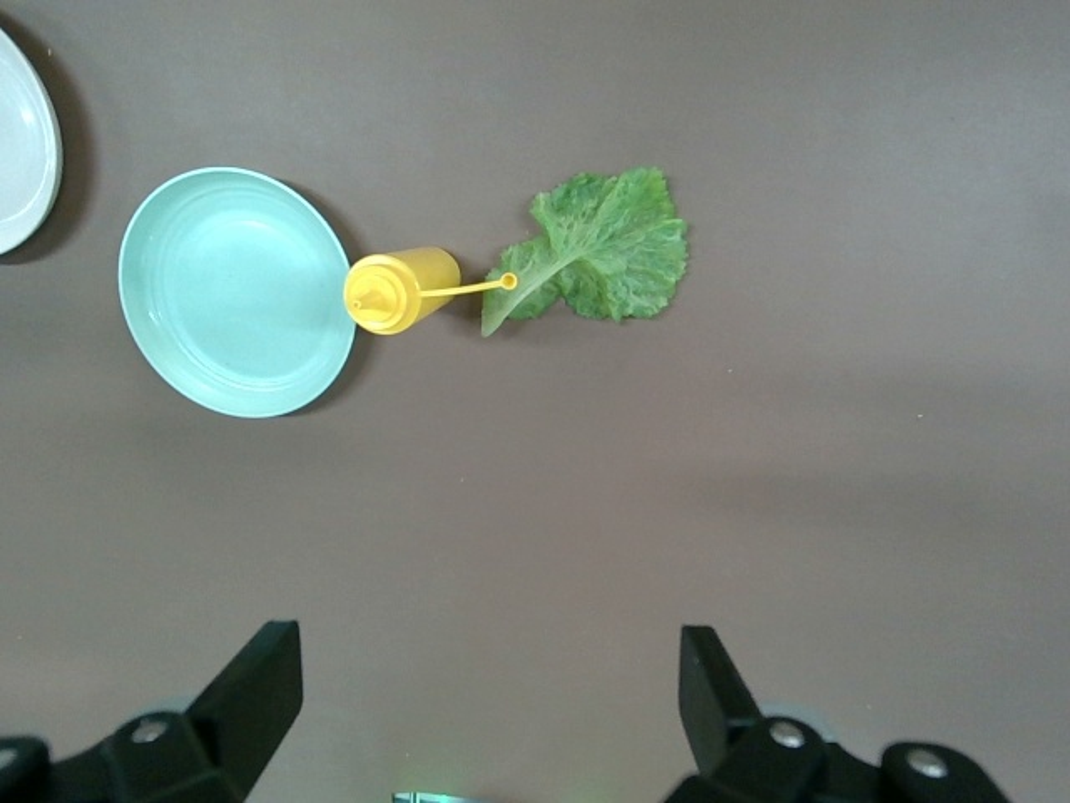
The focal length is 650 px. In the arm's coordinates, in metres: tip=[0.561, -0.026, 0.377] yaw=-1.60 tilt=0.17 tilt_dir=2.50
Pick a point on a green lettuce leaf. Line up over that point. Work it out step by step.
Green lettuce leaf: at (607, 255)
Where the gripper would land: (566, 361)
Offset right in the picture ≈ 0.033 m
Offset up in the picture ≈ 0.085 m
Picture right, in the arm's axes = (cos(yaw), sin(yaw)) = (cos(-1.60), sin(-1.60)) = (-0.029, -1.000)
Picture up, in the arm's axes = (-sin(yaw), cos(yaw)) = (1.000, -0.029)
Move = offset right * picture right + offset up * picture up = 0.033 * (-0.029, -1.000) + 0.085 * (1.000, -0.029) = (0.084, -0.035) m
Goal = tip + move = (0.561, -0.026) + (0.084, -0.035) = (0.645, -0.061) m
Length of the move = sqrt(0.084^2 + (-0.035)^2) = 0.091 m
Lined up before the move (within 0.02 m)? 0.091 >= 0.02, so no
